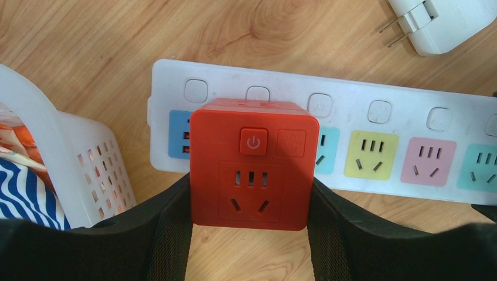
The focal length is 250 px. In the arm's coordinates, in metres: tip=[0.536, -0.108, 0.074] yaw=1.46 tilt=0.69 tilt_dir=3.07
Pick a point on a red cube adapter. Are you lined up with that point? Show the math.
Red cube adapter: at (252, 170)
Going straight down, the gripper lands at: (251, 174)
Offset right in the picture ≈ 0.002 m
Offset up in the picture ≈ 0.011 m
Picture right, in the arm's axes = (cos(yaw), sin(yaw)) = (cos(1.46), sin(1.46)) = (0.111, 0.994)
Picture up, in the arm's axes = (-sin(yaw), cos(yaw)) = (-0.994, 0.111)
Move = offset right × picture right + offset up × picture up = 0.002 × (0.111, 0.994) + 0.011 × (-0.994, 0.111) = (-0.011, 0.003) m
New position = tip + move = (0.536, -0.108) + (-0.011, 0.003) = (0.525, -0.105) m
Distance to move = √((-0.011)² + 0.003²) = 0.011 m
Lined up (within 0.02 m)? 0.011 < 0.02, so yes
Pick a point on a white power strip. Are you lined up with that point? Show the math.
White power strip: at (381, 108)
Going straight down, the gripper lands at: (251, 174)
Offset right in the picture ≈ 0.086 m
Offset up in the picture ≈ 0.039 m
Picture right, in the arm's axes = (cos(yaw), sin(yaw)) = (cos(1.46), sin(1.46)) = (0.111, 0.994)
Picture up, in the arm's axes = (-sin(yaw), cos(yaw)) = (-0.994, 0.111)
Move = offset right × picture right + offset up × picture up = 0.086 × (0.111, 0.994) + 0.039 × (-0.994, 0.111) = (-0.029, 0.090) m
New position = tip + move = (0.536, -0.108) + (-0.029, 0.090) = (0.507, -0.018) m
Distance to move = √((-0.029)² + 0.090²) = 0.095 m
Lined up (within 0.02 m)? 0.095 ≥ 0.02, so no
